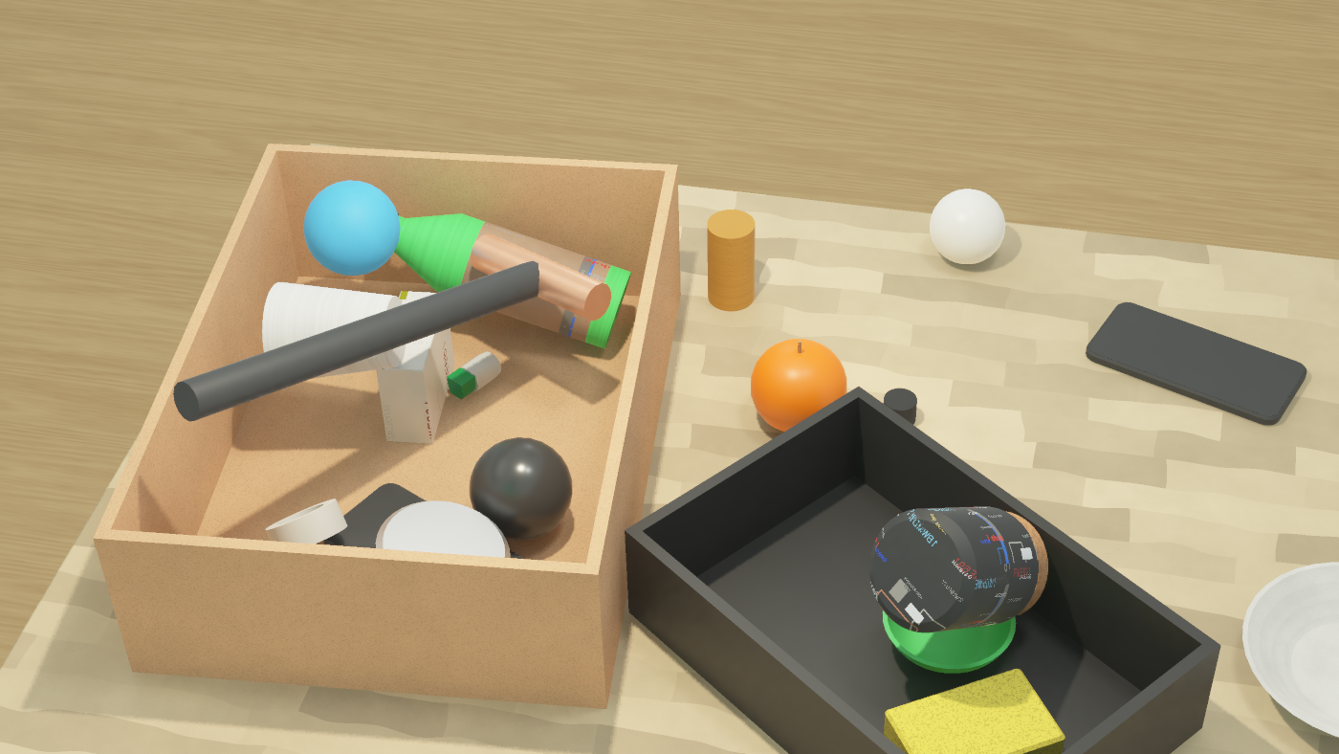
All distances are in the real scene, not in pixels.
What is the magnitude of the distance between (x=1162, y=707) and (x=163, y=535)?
1.932 ft

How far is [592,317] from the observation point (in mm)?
1425

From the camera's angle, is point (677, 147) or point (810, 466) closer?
point (810, 466)

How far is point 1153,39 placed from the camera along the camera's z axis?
3.16 meters

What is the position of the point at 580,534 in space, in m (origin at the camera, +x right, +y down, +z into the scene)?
(-0.059, 0.104, 1.399)

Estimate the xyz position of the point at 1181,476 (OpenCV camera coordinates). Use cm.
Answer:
(34.7, 6.8, 143.1)

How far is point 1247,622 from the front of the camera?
1.30m

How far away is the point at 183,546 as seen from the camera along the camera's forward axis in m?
1.24

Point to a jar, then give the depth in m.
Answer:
(956, 567), 1.215 m

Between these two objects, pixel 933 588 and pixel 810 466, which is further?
pixel 810 466

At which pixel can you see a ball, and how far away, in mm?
(351, 228), 1446 mm

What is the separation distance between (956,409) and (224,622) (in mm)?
530

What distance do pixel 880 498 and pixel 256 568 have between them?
1.388ft

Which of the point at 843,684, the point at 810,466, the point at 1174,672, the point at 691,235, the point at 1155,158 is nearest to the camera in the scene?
the point at 1174,672

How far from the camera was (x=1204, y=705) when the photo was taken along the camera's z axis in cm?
125.4

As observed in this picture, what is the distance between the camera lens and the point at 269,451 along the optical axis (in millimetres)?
1465

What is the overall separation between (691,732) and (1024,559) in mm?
226

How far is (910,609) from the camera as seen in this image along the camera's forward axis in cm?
123.3

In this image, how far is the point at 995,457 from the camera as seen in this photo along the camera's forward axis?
144.9 cm
